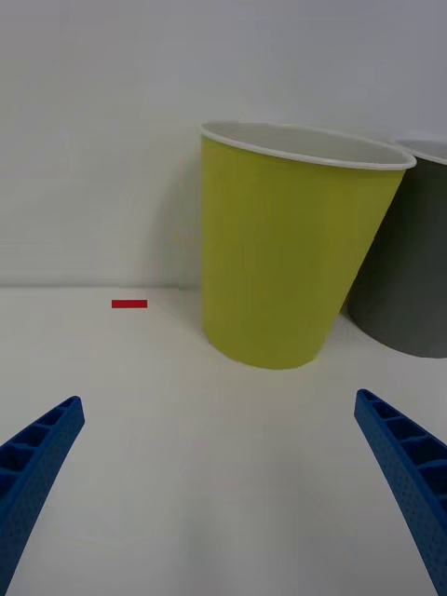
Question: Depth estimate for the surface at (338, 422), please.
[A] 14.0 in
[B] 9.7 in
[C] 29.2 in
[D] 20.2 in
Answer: [A] 14.0 in

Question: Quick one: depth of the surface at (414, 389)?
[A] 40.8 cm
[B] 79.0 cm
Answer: [A] 40.8 cm

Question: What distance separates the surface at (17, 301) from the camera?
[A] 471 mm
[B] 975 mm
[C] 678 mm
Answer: [A] 471 mm

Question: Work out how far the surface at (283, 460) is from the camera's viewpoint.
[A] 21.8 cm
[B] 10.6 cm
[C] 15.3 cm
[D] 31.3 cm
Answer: [D] 31.3 cm

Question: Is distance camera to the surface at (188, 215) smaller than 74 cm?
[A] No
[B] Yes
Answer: [B] Yes

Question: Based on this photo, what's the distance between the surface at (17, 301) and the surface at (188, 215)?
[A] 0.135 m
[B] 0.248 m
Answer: [B] 0.248 m

